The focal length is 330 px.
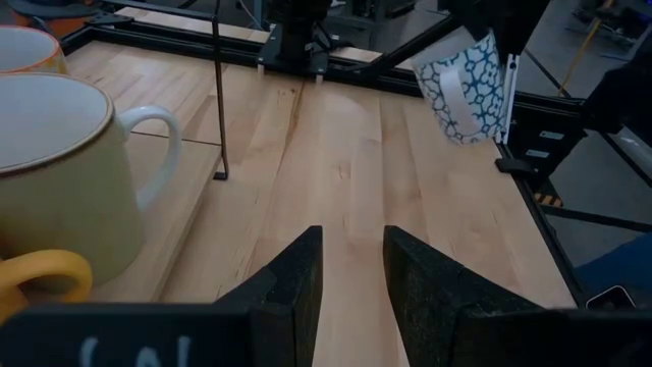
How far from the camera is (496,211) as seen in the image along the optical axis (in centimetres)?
42.7

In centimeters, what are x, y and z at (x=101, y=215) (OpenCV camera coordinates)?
(-13.6, 1.7, 19.6)

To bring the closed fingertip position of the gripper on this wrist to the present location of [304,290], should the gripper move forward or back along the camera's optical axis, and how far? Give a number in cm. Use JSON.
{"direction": "back", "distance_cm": 4.2}

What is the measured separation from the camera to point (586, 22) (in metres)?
4.301

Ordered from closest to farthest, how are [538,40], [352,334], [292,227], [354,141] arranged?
[352,334]
[292,227]
[354,141]
[538,40]

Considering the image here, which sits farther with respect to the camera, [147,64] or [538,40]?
[538,40]

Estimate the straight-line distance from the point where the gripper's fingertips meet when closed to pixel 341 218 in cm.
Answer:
26.7

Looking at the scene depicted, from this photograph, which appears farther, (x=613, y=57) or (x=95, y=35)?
(x=613, y=57)

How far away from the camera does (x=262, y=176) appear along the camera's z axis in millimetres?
404

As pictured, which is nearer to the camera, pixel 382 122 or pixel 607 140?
pixel 382 122

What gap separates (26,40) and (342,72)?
0.448 m

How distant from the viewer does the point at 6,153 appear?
0.154 meters

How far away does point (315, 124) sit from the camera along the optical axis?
50.5 centimetres

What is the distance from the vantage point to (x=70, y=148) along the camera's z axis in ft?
0.535

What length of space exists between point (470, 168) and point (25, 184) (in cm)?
48.5

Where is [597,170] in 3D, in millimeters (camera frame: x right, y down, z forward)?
(1845, -110, 2236)

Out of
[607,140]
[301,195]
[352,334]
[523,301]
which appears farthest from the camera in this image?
[607,140]

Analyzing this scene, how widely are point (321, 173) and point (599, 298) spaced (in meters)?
0.323

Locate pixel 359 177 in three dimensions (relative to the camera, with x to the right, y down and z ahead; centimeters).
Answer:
(4.0, -1.2, 43.1)

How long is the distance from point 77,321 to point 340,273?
300 mm

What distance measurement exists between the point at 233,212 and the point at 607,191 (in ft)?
8.393

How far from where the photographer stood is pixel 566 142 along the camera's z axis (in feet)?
2.148

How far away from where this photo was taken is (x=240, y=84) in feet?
1.822

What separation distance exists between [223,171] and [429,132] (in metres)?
0.336

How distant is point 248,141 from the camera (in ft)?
1.476

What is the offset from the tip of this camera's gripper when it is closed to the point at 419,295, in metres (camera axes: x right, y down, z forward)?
(0.011, 0.006, -0.033)

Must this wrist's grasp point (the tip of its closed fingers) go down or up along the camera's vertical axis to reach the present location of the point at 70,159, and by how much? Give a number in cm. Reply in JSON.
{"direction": "up", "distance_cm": 3.3}
